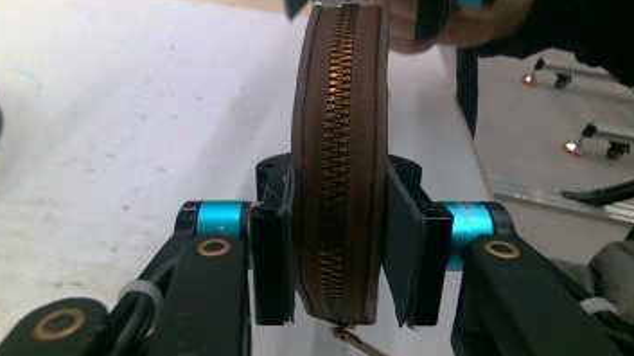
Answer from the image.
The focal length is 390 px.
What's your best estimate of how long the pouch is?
about 9.0 cm
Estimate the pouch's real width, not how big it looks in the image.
about 2.2 cm
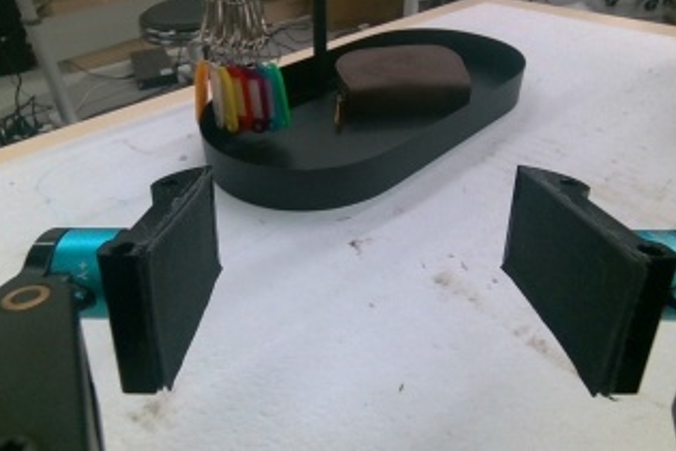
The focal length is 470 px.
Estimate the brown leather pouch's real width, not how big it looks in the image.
about 10.3 cm
